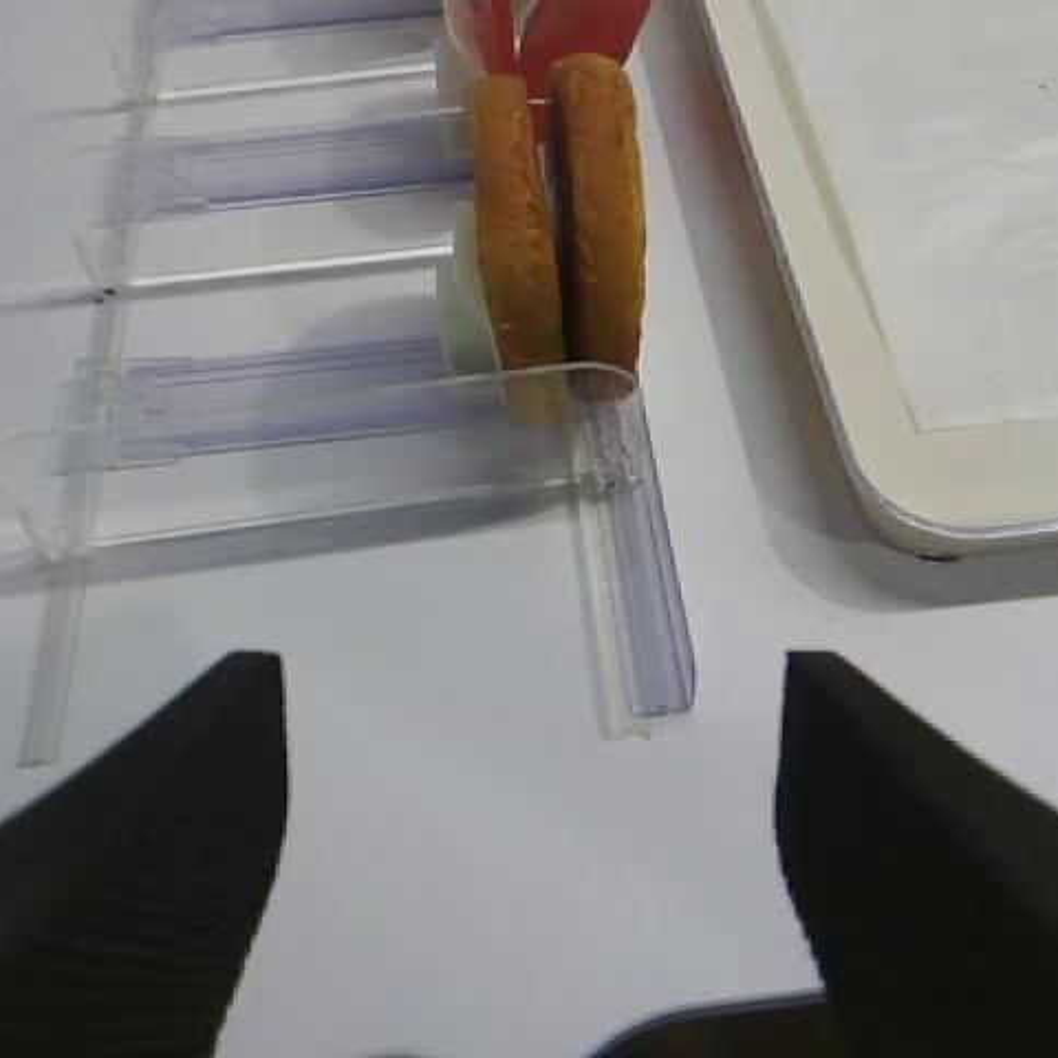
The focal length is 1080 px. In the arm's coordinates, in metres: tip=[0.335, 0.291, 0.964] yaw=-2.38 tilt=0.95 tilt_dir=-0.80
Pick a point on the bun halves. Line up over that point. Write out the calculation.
Bun halves: pixel (605, 217)
Going straight down, the gripper lands at: (546, 974)
Offset right in the picture ≈ 0.018 m
Offset up in the picture ≈ 0.155 m
Picture right, in the arm's axes = (cos(yaw), sin(yaw)) = (cos(-2.38), sin(-2.38)) = (-0.724, -0.690)
Picture up, in the arm's axes = (-sin(yaw), cos(yaw)) = (0.690, -0.724)
Move = offset right × picture right + offset up × picture up = 0.018 × (-0.724, -0.690) + 0.155 × (0.690, -0.724) = (0.094, -0.125) m
Target = tip + move = (0.335, 0.291) + (0.094, -0.125) = (0.429, 0.166) m
Length of the move = √(0.094² + (-0.125)²) = 0.156 m
Lined up before the move (within 0.02 m)? 0.156 ≥ 0.02, so no
